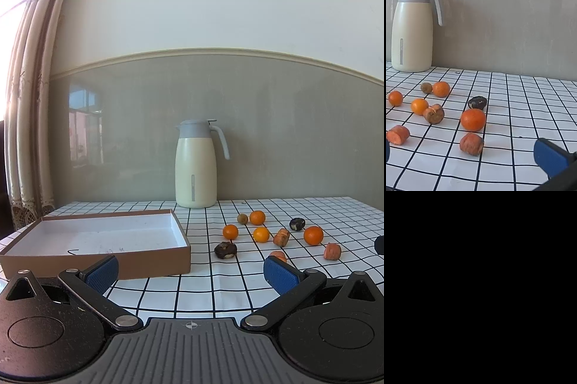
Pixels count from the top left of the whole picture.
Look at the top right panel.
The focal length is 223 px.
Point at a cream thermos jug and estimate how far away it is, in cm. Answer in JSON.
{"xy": [412, 30], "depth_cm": 64.4}
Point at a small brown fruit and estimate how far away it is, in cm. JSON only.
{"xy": [426, 88], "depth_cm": 52.4}
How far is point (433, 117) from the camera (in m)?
0.384
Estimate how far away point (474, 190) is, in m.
0.247
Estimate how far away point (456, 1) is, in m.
0.715
